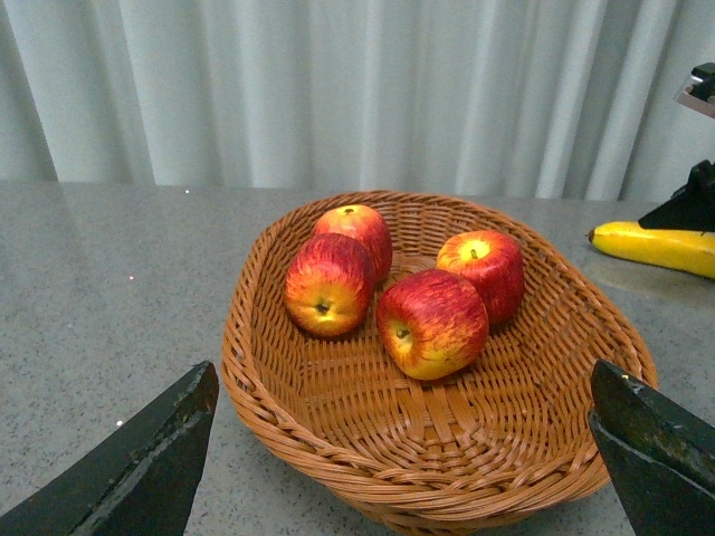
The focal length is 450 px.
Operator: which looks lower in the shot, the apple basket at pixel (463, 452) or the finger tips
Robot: The apple basket at pixel (463, 452).
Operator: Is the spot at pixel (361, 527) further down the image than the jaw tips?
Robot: Yes.
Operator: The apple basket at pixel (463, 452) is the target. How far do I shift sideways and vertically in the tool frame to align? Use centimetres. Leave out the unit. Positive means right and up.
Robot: (4.9, -13.8)
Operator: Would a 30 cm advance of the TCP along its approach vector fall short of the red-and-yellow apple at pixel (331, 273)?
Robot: No.
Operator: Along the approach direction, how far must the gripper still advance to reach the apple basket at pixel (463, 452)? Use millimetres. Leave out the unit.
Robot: 85
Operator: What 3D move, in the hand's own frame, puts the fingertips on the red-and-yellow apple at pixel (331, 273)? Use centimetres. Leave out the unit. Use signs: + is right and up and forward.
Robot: (-2.6, -8.0, 18.3)
